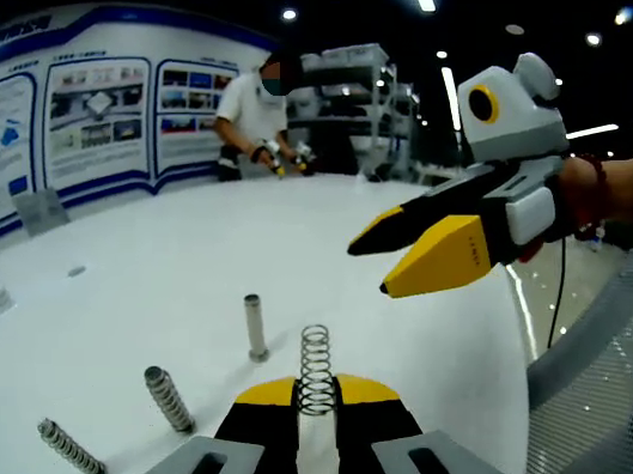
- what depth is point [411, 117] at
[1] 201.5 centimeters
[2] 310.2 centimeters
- 2
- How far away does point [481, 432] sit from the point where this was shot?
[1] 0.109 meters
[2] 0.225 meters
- 1
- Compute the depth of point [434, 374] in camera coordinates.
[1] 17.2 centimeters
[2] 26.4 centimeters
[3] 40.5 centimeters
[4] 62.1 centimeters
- 1
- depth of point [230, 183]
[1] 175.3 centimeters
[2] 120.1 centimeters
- 2
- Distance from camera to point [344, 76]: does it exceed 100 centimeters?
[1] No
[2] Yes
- 2
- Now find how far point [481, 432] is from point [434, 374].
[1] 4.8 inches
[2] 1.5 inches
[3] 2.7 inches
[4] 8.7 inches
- 3
